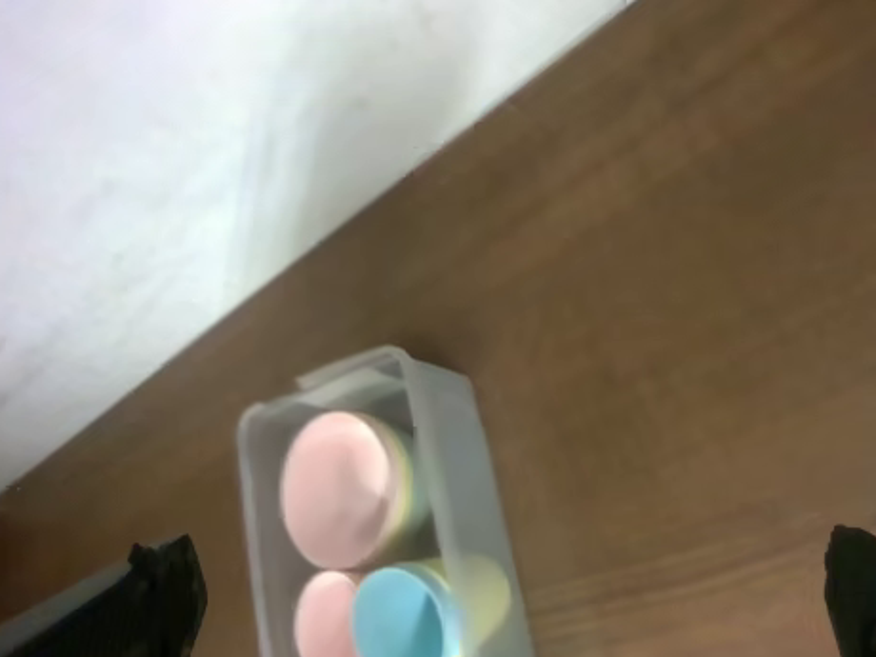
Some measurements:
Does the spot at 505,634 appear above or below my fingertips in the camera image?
below

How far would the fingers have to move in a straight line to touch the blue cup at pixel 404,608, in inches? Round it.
13

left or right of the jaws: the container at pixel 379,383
left

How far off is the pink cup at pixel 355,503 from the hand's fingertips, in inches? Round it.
17

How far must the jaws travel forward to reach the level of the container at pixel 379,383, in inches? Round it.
14

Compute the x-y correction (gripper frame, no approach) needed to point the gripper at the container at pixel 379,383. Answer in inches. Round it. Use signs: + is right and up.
-4, -7

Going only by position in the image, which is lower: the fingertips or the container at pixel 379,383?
the fingertips

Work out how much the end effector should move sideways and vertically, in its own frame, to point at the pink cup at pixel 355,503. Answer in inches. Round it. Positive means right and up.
-5, -10

